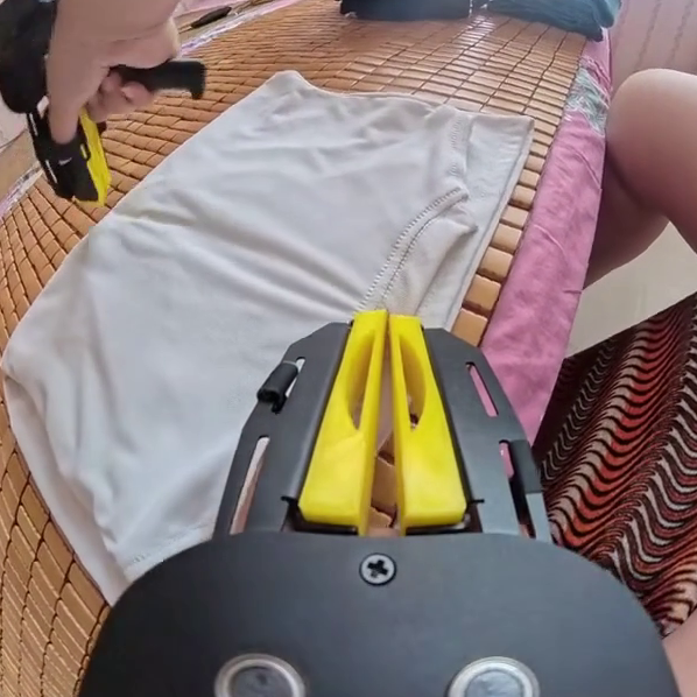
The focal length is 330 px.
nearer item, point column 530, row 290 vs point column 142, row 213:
Point column 530, row 290
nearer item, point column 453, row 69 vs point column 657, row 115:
Point column 657, row 115
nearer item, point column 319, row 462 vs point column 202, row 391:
Point column 319, row 462
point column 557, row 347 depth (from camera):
18 centimetres
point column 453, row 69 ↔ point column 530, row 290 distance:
32 centimetres
